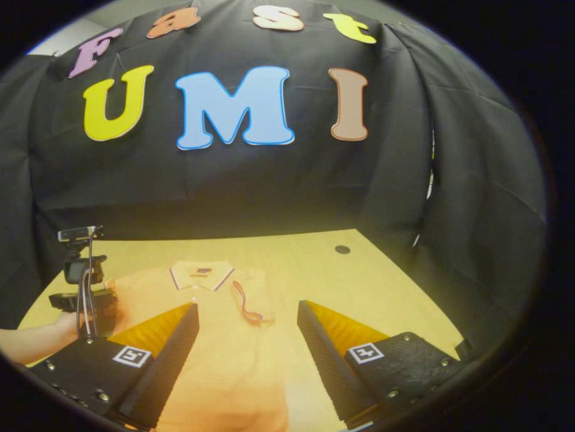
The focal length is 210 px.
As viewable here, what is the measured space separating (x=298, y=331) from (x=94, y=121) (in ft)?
2.996

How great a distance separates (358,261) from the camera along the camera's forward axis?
0.591 metres

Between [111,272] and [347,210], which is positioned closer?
[111,272]

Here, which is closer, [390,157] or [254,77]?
[254,77]

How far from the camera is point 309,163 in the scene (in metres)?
0.620

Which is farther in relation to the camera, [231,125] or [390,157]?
[390,157]

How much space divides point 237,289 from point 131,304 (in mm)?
268

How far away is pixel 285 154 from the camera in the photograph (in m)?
0.585

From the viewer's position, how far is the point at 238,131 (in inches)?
20.39

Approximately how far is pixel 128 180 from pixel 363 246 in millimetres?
835

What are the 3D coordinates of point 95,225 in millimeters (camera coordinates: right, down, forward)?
(-710, 35, 494)

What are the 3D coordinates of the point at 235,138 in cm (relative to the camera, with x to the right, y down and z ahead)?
(-14.1, -25.5, 52.6)

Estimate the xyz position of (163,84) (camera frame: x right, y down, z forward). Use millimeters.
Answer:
(-343, -467, 396)

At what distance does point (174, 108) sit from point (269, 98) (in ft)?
0.927

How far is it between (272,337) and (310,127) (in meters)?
0.625

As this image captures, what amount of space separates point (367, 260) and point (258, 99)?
2.100 ft

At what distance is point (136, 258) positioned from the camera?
19.06 inches

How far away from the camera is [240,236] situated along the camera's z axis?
2.232ft

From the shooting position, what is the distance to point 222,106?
0.473 metres

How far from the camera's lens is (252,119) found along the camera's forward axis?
0.511 m

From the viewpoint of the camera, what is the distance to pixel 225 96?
462 millimetres
